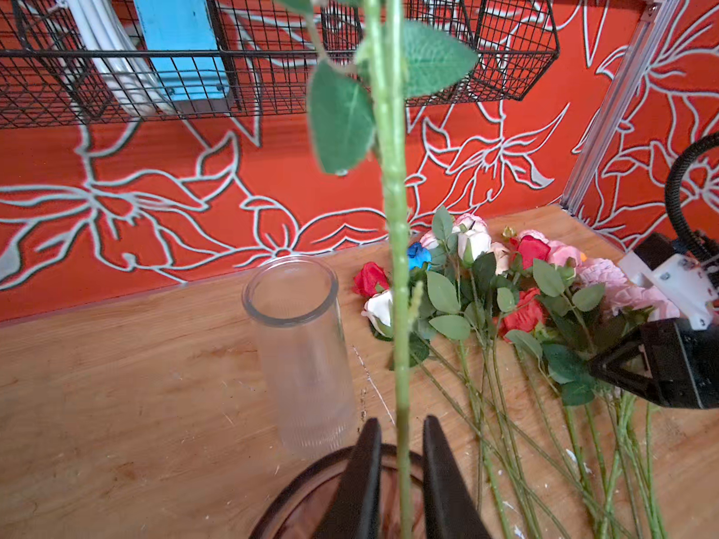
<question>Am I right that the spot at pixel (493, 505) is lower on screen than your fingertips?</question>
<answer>yes</answer>
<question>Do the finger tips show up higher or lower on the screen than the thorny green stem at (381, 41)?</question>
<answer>lower</answer>
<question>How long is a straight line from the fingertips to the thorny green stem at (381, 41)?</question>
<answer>roughly 9.6 cm</answer>
